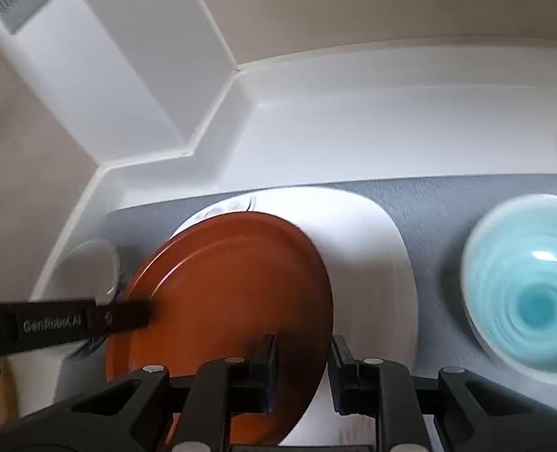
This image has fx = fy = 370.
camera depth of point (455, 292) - 8.8 inches
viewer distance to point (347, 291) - 9.2 inches
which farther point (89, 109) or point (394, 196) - point (89, 109)
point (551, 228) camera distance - 7.6 inches
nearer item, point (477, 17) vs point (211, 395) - point (211, 395)
